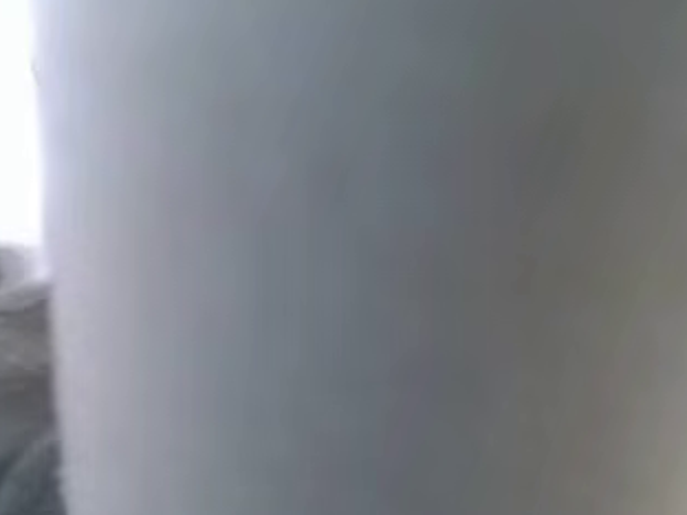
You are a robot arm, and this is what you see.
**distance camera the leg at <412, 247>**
1.9 inches

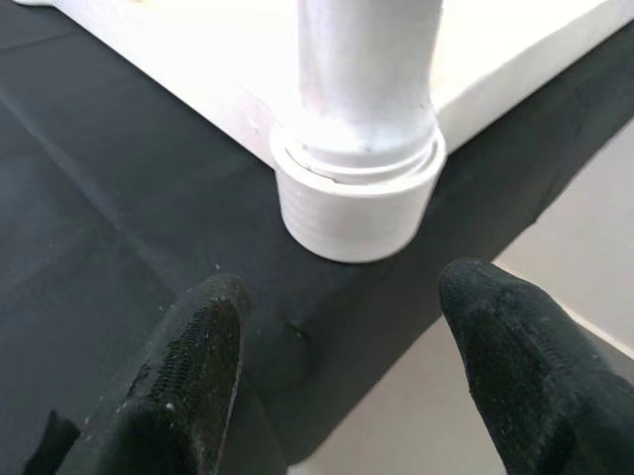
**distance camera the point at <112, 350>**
5.1 inches

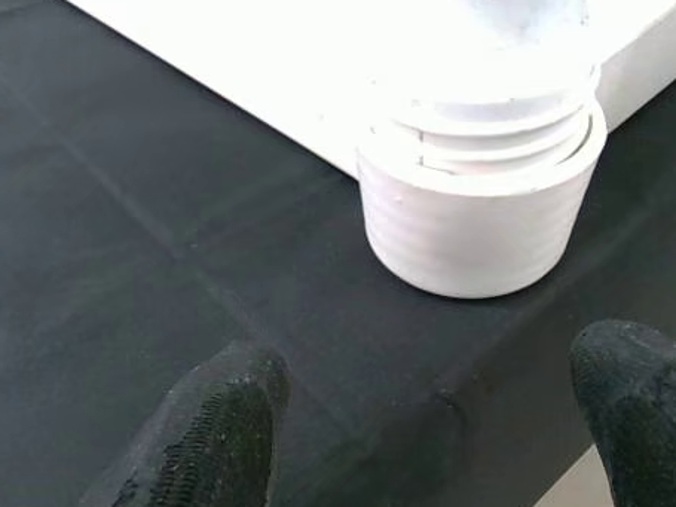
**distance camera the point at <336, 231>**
7.7 inches

